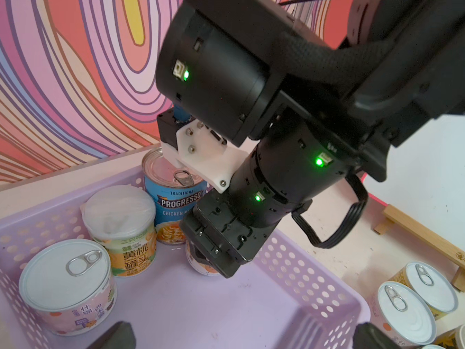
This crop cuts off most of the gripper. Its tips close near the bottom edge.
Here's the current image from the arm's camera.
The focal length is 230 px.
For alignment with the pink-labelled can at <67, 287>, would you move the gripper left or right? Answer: Left
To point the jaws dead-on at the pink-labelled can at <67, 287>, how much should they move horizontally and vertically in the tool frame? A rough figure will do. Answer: 0.17 m left, 0.08 m down
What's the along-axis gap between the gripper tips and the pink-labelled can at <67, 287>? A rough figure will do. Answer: ~0.10 m
